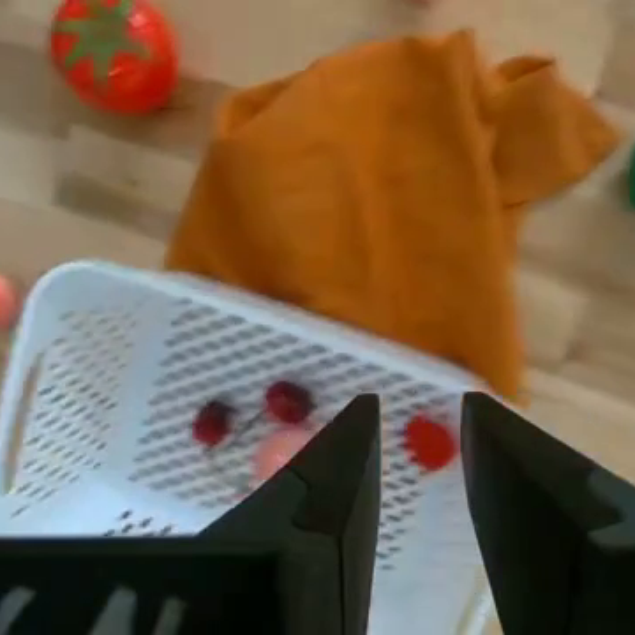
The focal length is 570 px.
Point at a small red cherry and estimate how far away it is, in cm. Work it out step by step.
Position in the image: (288, 404)
Opposite edges: (265, 403), (311, 403)
Apparent span = 311 − 265 = 46 px
Real span ≈ 2.2 cm
Depth = focal length × real span / apparent span = 570 × 2.2 / 46 = 27.3 cm
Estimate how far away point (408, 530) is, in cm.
29.5
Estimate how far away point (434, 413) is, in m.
0.286
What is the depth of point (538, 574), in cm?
6.8
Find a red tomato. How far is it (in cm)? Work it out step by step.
Position in the image: (112, 34)
Opposite edges: (52, 56), (175, 56)
Apparent span = 175 − 52 = 123 px
Real span ≈ 5.2 cm
Depth = focal length × real span / apparent span = 570 × 5.2 / 123 = 24.1 cm
